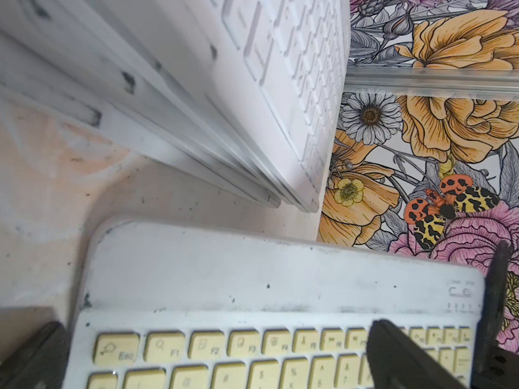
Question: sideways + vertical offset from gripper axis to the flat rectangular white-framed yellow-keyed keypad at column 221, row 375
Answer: Left: 0.1 centimeters and down: 3.1 centimeters

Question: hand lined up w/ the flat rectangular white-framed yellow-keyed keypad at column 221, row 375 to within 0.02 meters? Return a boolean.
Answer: False

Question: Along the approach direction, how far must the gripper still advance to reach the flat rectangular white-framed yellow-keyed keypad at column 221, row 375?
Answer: 0.8 centimeters

